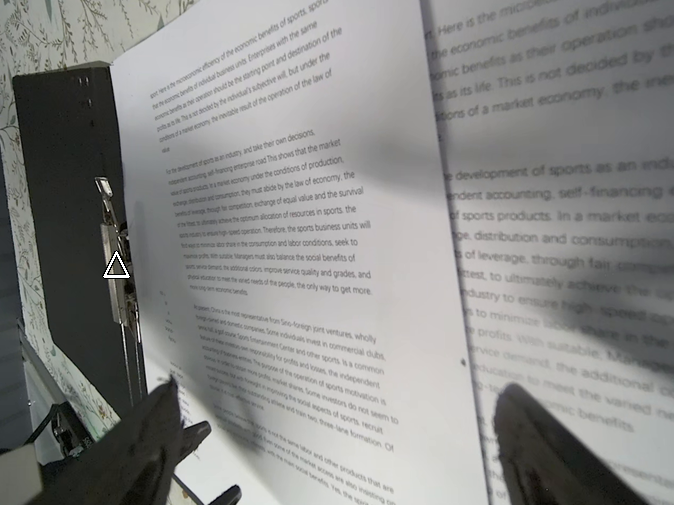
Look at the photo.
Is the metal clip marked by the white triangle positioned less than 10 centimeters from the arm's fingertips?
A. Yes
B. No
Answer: B. No
